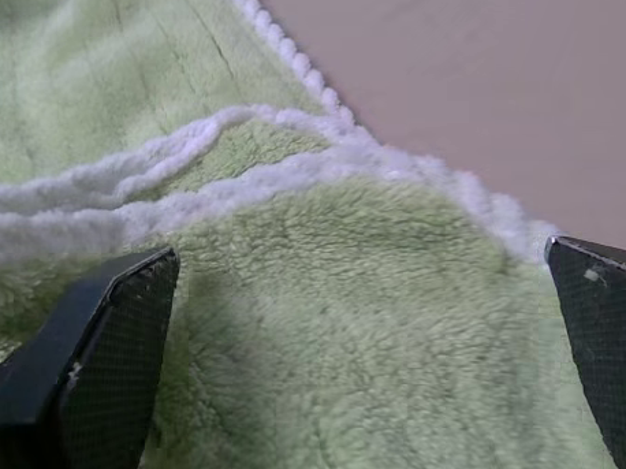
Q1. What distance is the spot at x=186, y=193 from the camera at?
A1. That's 0.113 m.

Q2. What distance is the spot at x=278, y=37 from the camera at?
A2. That's 0.173 m.

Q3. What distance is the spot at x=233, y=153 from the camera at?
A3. That's 0.126 m.

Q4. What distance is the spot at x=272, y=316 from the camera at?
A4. That's 0.101 m.

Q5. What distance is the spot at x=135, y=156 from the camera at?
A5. That's 0.125 m.

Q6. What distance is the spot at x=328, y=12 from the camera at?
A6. That's 0.181 m.

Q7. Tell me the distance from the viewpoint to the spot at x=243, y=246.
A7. Its depth is about 0.107 m.

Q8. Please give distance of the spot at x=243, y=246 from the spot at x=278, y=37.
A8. Roughly 0.093 m in a straight line.

